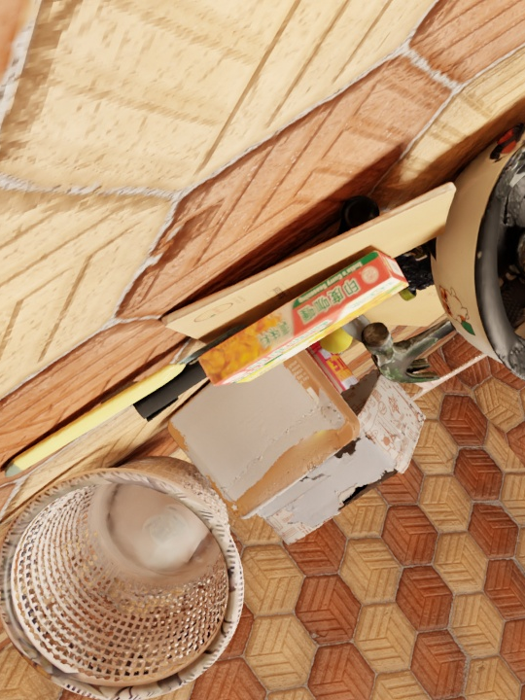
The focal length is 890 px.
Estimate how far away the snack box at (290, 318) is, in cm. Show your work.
Endpoints: (208, 379), (397, 264)
True span: about 16.8 cm
Span in the image = sqrt((397 - 208)^2 + (379 - 264)^2) = 221 px
Distance = focal length * true span / span in the image = 890 * 16.8 / 221 = 67.7 cm
